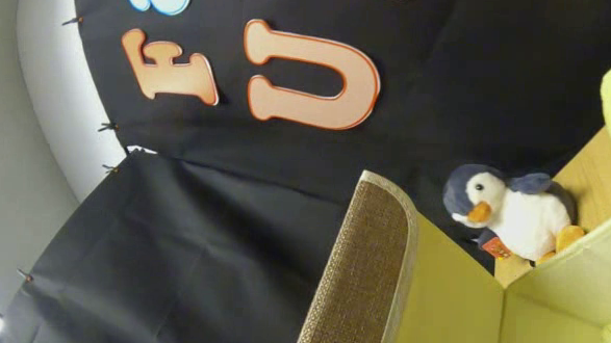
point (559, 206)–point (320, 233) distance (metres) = 0.67
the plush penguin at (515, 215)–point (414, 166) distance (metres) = 0.41
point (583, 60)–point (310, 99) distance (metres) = 0.56
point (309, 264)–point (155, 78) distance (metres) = 0.77
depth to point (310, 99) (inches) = 30
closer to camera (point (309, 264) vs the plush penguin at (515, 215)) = plush penguin at (515, 215)
